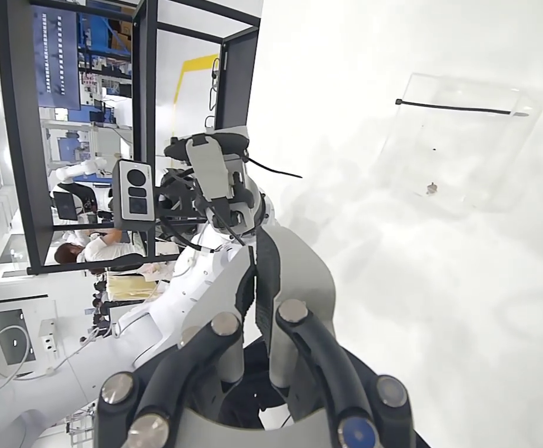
1. what is distance of the spot at [66, 136] to the camera
Roughly is fine.
396 cm
2. How far from the camera would you say the spot at [312, 210] is? Roughly is fine.
43 cm
3. 10 cm: is the spot at [519, 354] farther than that from the camera? True or false?
True
4. Tell me whether the spot at [322, 237] is closer to the camera than the spot at [279, 311]. True or false?
False
5. Tell me how far into the scene the spot at [414, 383] sits, measured from the camera. Roughly is fine.
30 cm
6. Estimate the true distance between the spot at [279, 311] and the spot at [322, 237]. Roughly is fine.
35 cm
